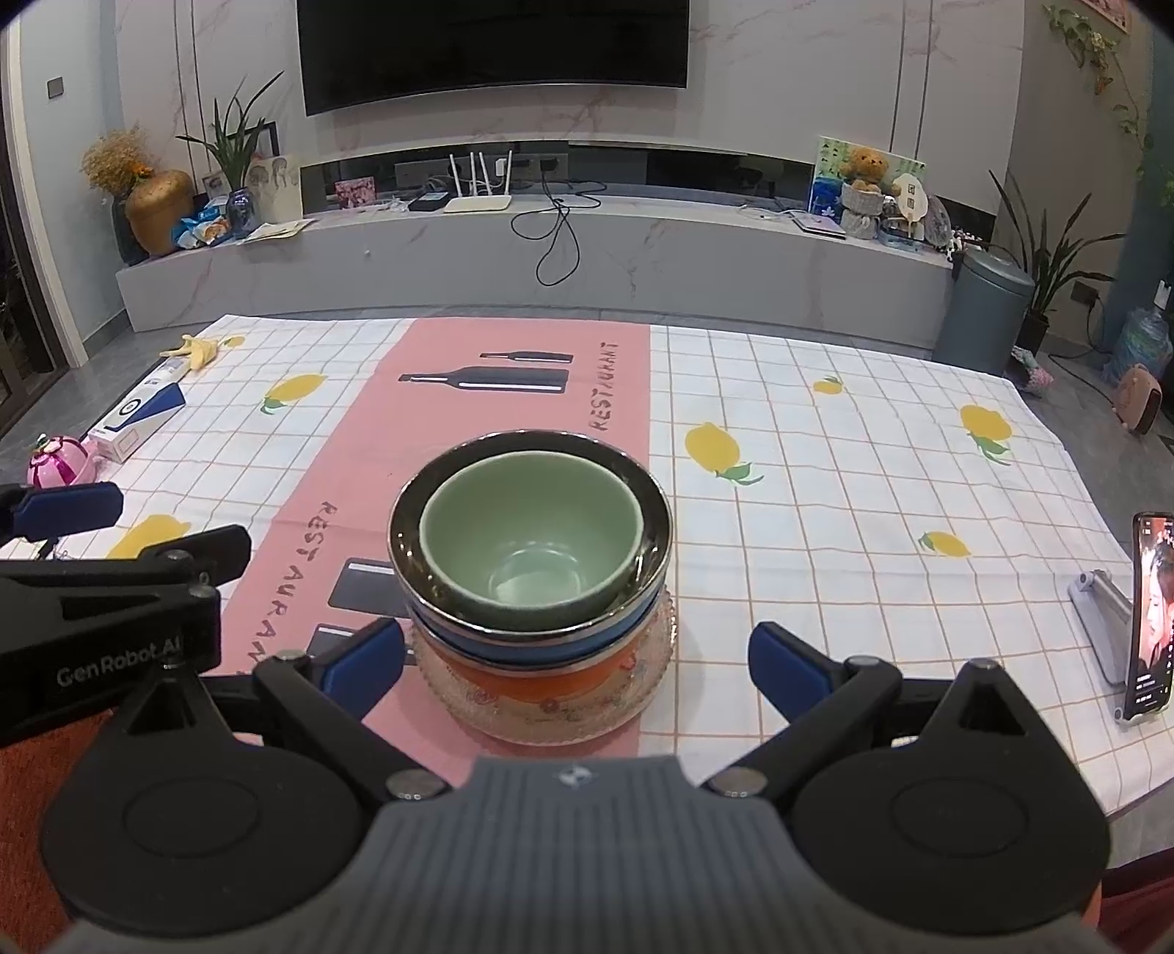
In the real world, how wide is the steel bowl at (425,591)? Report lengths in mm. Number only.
118
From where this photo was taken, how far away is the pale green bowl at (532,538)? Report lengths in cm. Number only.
27.1
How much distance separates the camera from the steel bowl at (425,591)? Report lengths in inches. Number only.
8.1
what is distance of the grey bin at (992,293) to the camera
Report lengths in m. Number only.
1.115
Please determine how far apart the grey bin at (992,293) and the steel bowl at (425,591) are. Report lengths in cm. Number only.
161.1
